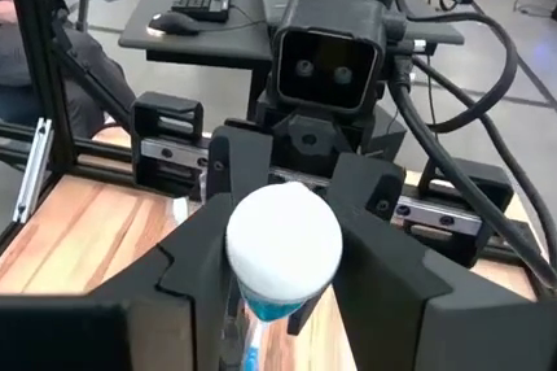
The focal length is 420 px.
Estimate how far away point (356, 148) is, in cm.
20.8
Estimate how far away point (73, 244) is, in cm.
57.9
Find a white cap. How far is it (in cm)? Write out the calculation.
Location: (283, 227)
Edge pixels: (283, 184), (283, 302)
Apparent size = 302 − 184 = 118 px
Real size ≈ 2.2 cm
Depth = focal length × real size / apparent size = 420 × 2.2 / 118 = 7.8 cm
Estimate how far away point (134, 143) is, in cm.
22.2
